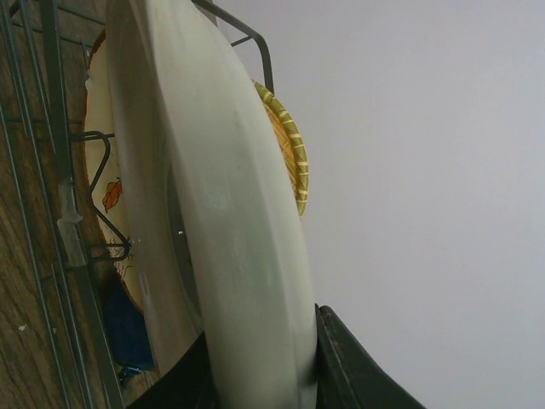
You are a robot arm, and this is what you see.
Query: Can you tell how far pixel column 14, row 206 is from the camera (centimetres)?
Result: The depth is 22.9 centimetres.
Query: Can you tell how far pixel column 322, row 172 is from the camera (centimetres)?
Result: The depth is 51.1 centimetres.
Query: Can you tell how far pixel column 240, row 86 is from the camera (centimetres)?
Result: The depth is 7.2 centimetres.
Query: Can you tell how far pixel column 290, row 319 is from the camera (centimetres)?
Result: The depth is 6.7 centimetres.
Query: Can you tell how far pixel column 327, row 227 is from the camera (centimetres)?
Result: The depth is 53.9 centimetres.
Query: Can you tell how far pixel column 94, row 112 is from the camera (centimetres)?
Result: The depth is 24.5 centimetres.
